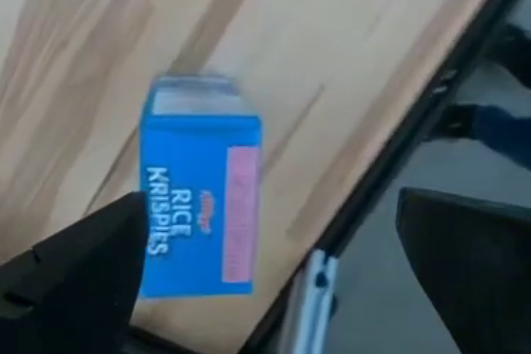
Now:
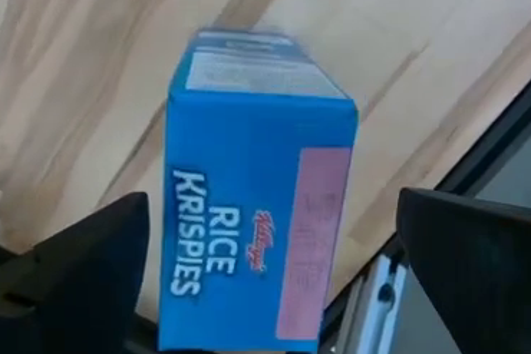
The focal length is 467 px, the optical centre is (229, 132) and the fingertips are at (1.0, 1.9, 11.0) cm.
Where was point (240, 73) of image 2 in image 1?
[189, 103]
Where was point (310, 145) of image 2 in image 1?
[234, 145]
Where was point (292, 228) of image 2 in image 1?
[226, 202]
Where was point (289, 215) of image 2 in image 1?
[223, 193]
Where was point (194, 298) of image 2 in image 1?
[164, 256]
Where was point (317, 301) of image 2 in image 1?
[247, 253]
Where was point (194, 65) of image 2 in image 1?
[157, 99]
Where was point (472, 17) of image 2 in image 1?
[362, 59]
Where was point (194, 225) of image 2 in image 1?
[162, 203]
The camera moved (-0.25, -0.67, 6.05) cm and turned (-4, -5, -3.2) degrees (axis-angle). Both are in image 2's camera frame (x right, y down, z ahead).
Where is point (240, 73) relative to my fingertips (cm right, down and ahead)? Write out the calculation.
Same point in image 1: (189, 103)
Lens distortion: small
Corrected for the turn = (189, 103) rotated by (4, 5, 3.2) degrees = (232, 69)
Shift in x = 232 - 240 = -8 px, too small to triangulate
Depth by eye ≈ 11.6 cm
Right of the camera = (x - centre x) * depth / focal length = (240 - 229) * 11.6 / 467 = 0.3 cm
Down from the camera = (y - centre y) * depth / focal length = (73 - 132) * 11.6 / 467 = -1.5 cm
Offset = (right, down, depth) - fingertips = (0.3, -1.5, 11.6) - (1.0, 1.9, 11.0) = (-0.7, -3.4, 0.6) cm
Would the fingertips close on that exact spot? no
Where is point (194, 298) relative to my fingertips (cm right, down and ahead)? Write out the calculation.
Same point in image 1: (164, 256)
Lens distortion: small
Corrected for the turn = (164, 256) rotated by (4, 5, 3.2) degrees = (200, 218)
Shift in y = 218 - 298 = -80 px
Pixels from centre = 218 - 132 = 86 px
Depth = (focal length * move down - pixels from centre * move ahead) / shift = (467 * (-0.67) - 86 * 6.05) / (-80) = (-312.89 - 520.3) / (-80) = -833.19 / (-80) = 10.4 cm
Right of the camera = (x - centre x) * depth / focal length = (194 - 229) * 10.4 / 467 = -0.8 cm
Down from the camera = (y - centre y) * depth / focal length = (298 - 132) * 10.4 / 467 = 3.7 cm
Offset = (right, down, depth) - fingertips = (-0.8, 3.7, 10.4) - (1.0, 1.9, 11.0) = (-1.8, 1.8, -0.6) cm
Would the fingertips close on that exact spot? maybe
